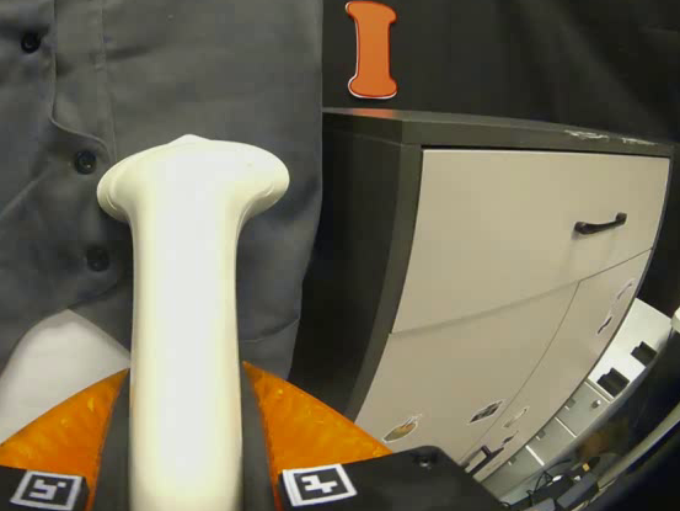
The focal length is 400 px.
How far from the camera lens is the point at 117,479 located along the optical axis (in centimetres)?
7.1

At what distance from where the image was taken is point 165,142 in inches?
9.42

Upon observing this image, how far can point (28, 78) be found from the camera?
17.9 centimetres

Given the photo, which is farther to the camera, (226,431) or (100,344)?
(100,344)

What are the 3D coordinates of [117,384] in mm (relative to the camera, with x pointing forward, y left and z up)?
(116, 70, -53)

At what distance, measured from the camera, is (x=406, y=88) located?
1134mm

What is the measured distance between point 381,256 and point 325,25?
962mm

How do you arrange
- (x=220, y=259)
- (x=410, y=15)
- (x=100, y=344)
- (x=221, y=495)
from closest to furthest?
(x=221, y=495), (x=220, y=259), (x=100, y=344), (x=410, y=15)

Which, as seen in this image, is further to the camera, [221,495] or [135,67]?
[135,67]

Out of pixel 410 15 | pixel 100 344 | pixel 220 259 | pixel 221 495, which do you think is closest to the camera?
pixel 221 495

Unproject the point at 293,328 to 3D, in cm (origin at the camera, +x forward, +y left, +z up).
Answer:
(32.1, 3.5, -6.7)

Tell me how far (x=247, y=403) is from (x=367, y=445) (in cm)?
4.1

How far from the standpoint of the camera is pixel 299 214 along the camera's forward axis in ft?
0.962

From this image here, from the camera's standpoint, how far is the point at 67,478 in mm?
60

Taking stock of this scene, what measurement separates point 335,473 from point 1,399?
321 millimetres

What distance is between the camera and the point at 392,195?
26.4 centimetres

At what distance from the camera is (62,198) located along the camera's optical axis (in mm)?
210

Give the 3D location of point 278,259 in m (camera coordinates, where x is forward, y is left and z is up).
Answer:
(0.293, 0.045, -0.003)

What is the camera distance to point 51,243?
215 millimetres

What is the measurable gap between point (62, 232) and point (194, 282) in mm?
158

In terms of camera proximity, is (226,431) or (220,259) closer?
(226,431)

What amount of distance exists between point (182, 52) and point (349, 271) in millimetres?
227

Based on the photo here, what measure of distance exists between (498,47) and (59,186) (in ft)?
5.040
